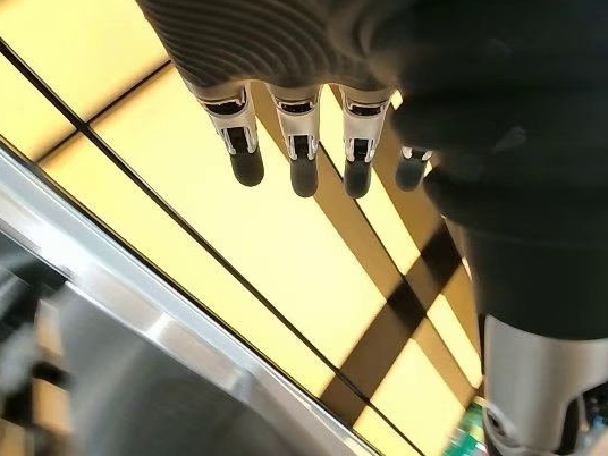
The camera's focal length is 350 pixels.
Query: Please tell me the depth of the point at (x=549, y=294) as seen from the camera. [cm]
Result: The point at (x=549, y=294) is at a depth of 6.2 cm.
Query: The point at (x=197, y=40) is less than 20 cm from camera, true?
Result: Yes.
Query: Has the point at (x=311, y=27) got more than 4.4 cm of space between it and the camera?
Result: Yes.
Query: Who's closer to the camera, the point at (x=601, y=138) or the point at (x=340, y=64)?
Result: Depth-wise, of the point at (x=601, y=138) and the point at (x=340, y=64), the nearer is the point at (x=601, y=138).
